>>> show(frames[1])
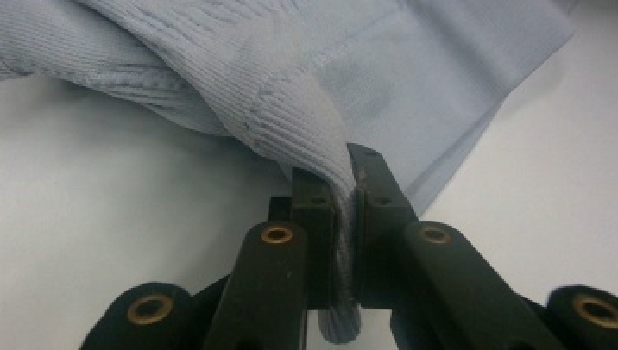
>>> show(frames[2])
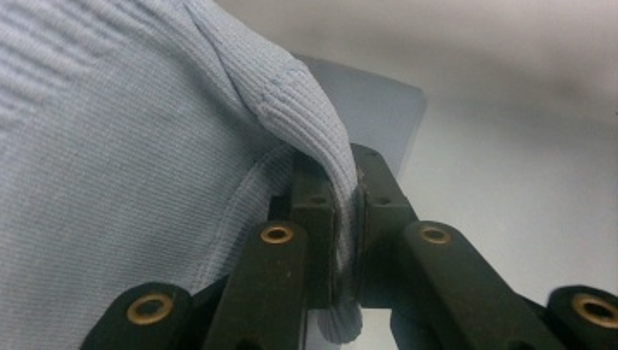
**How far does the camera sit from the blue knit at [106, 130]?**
10.6 centimeters.

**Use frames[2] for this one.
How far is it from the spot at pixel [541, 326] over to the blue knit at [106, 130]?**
11.0 centimeters.

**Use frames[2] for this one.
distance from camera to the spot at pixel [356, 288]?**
8.8 centimeters.

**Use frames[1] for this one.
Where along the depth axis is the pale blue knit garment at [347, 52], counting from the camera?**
14.4 centimeters.

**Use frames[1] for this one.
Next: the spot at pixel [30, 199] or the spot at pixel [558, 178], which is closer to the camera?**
The spot at pixel [30, 199].

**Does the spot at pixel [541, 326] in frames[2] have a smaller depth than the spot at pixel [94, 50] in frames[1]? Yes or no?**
Yes.

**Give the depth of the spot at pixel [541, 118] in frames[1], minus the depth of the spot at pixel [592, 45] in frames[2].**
-5.8 centimeters.

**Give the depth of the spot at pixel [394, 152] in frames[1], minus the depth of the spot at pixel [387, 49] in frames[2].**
-7.3 centimeters.

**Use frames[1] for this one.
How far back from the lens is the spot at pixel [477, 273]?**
6.2 centimeters.

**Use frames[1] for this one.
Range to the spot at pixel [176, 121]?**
13.1 centimeters.

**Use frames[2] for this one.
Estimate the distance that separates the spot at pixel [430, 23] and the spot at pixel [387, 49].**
3.5 centimeters.

